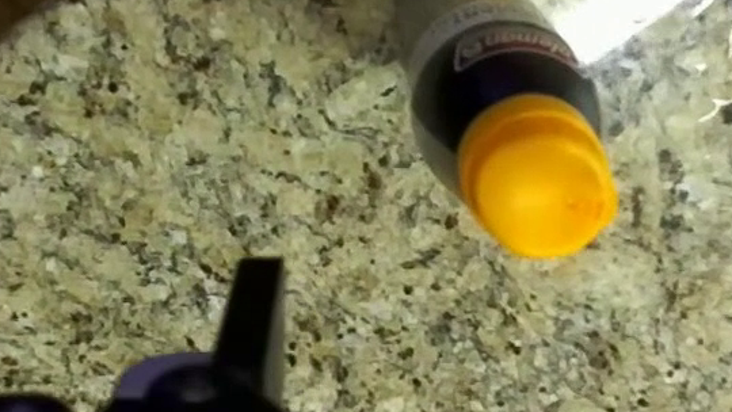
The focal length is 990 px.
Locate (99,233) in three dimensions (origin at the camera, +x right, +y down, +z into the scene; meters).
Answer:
(-0.116, 0.012, 0.436)

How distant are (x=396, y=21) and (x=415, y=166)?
6.7 centimetres

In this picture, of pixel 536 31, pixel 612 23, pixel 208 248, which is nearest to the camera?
pixel 536 31

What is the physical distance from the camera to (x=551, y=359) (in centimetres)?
45.8

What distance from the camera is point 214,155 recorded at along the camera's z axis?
0.423 m

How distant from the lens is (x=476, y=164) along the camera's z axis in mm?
224

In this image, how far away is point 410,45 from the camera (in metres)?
0.326

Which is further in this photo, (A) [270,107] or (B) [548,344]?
(B) [548,344]

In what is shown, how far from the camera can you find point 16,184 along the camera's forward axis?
1.406ft

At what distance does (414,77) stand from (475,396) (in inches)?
8.60

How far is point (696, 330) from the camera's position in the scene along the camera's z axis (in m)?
0.452

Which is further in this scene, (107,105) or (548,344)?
(548,344)

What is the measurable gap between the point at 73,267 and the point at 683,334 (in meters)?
0.276

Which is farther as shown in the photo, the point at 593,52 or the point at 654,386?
the point at 654,386

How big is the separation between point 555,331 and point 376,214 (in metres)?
0.100

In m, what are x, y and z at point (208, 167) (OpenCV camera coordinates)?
(-0.067, -0.017, 0.425)

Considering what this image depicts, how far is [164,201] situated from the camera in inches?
16.97

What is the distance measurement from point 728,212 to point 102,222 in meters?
0.273

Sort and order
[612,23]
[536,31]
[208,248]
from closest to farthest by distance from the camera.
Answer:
[536,31]
[612,23]
[208,248]

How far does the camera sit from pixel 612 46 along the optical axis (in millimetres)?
406

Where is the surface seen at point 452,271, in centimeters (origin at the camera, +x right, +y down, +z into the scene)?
(3.8, 2.9, 44.2)

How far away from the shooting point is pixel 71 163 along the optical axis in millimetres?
425

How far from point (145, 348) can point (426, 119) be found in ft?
0.778
